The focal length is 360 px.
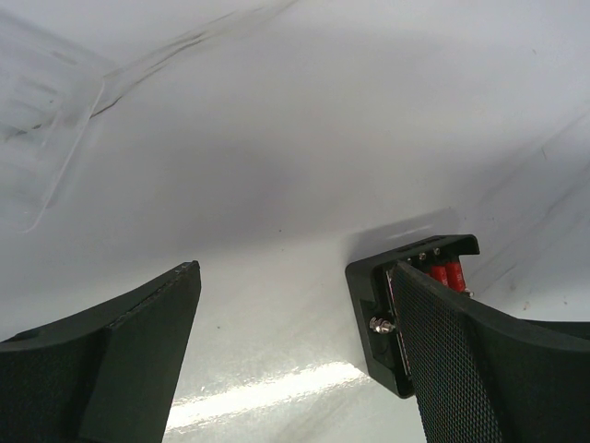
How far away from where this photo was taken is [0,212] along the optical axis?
181 millimetres

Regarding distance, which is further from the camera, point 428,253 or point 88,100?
point 428,253

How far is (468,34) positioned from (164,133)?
252 millimetres

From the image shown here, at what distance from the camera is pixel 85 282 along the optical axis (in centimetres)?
19.3

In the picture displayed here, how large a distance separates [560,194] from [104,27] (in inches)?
14.64

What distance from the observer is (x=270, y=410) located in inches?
8.81

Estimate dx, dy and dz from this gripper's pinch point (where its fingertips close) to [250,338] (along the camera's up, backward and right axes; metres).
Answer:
(-0.053, -0.071, -0.021)

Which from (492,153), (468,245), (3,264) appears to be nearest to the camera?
(3,264)

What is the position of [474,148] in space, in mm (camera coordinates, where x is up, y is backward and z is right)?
(60, -287, 143)

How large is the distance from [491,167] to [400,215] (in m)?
0.098

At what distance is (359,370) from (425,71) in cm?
22.5

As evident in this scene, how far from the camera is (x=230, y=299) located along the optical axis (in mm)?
218

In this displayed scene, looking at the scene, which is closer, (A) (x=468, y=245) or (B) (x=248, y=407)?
(B) (x=248, y=407)

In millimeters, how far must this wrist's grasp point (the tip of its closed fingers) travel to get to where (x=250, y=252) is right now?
77

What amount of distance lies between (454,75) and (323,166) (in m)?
0.139

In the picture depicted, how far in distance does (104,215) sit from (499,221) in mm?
288

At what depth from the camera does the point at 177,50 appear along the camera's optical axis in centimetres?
21.2

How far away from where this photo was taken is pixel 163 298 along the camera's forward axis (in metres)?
0.111

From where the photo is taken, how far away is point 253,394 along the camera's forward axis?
221 mm

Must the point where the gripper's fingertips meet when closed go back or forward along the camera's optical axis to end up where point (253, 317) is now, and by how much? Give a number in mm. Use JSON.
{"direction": "forward", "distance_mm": 73}

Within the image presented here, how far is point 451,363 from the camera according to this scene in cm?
9.3

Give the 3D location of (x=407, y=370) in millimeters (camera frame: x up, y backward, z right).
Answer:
(-93, -228, 71)

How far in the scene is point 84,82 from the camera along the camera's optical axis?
7.70 inches

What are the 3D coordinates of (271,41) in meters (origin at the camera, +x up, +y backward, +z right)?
(0.117, -0.233, -0.015)

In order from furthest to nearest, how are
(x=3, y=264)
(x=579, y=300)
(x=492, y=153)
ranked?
(x=579, y=300)
(x=492, y=153)
(x=3, y=264)

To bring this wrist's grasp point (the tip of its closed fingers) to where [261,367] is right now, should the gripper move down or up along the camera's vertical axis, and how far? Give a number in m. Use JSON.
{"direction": "down", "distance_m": 0.072}
